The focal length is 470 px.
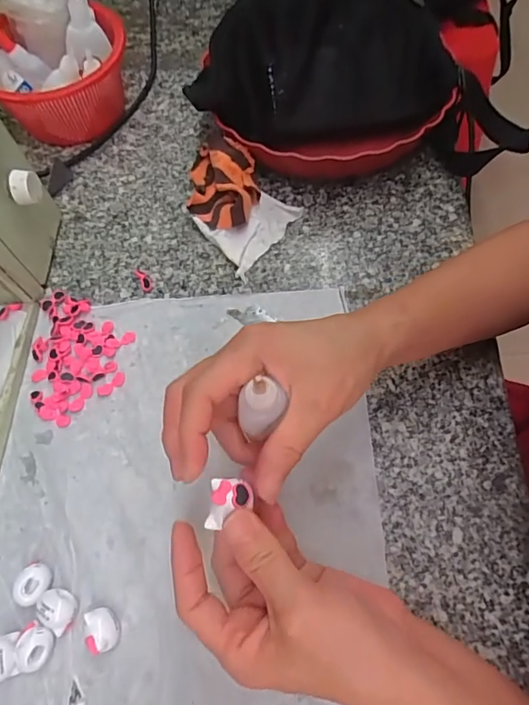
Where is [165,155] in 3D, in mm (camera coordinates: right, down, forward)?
(-102, -203, 506)

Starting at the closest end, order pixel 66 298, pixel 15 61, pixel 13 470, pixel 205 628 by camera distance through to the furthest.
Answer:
1. pixel 205 628
2. pixel 13 470
3. pixel 66 298
4. pixel 15 61

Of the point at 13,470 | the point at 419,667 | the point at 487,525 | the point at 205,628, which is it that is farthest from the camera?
the point at 13,470

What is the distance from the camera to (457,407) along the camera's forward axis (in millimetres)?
360

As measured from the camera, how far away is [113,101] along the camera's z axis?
0.501m

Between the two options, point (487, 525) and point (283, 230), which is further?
point (283, 230)

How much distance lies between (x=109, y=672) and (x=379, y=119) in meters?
0.516

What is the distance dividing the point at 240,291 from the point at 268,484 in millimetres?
231

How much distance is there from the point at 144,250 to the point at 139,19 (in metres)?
0.360

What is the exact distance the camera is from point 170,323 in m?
0.414

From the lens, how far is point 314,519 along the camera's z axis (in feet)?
1.083

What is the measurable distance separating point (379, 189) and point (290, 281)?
13.7 centimetres

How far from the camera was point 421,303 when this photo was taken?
0.284 metres

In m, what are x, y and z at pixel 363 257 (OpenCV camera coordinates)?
(0.091, -0.087, 0.432)

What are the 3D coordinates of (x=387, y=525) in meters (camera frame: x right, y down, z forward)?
(0.088, 0.123, 0.325)

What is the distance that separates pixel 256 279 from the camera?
42.9 centimetres

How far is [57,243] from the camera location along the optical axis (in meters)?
0.455

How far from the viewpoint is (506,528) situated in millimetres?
318

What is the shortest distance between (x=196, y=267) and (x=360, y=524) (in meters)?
0.263

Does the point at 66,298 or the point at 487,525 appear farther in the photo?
the point at 66,298

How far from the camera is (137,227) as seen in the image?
46.5 centimetres

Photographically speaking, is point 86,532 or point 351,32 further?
point 351,32

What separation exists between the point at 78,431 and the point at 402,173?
1.261 feet
